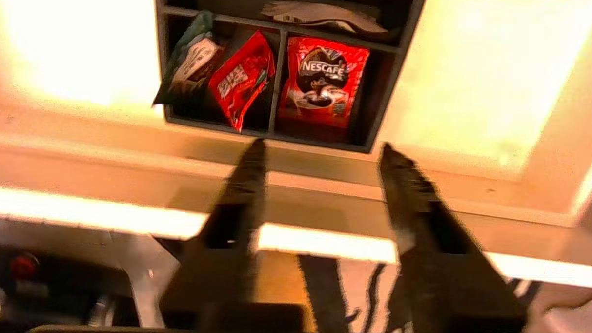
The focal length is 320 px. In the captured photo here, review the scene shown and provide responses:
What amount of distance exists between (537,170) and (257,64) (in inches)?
10.00

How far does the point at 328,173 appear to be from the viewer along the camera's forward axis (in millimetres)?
262

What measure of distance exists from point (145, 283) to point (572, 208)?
1.520 ft

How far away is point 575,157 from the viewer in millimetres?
240

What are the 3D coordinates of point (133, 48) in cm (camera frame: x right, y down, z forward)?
(-13.2, -9.6, 25.4)

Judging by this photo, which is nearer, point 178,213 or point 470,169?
point 178,213

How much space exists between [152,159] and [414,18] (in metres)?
0.216

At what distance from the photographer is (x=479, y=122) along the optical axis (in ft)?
0.879

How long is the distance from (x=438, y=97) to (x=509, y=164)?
9.6cm

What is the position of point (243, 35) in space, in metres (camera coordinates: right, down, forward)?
(-0.040, -0.100, 0.240)

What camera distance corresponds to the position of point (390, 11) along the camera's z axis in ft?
0.695

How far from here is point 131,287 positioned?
0.414 m

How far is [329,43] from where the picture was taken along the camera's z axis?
9.09 inches

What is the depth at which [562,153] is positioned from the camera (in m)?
0.249

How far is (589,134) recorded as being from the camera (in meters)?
0.230

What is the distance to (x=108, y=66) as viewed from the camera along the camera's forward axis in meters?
0.261

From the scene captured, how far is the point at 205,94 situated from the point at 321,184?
0.390ft

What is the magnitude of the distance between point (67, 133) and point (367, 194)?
259mm

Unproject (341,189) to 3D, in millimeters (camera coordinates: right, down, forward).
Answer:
(37, 19, 254)
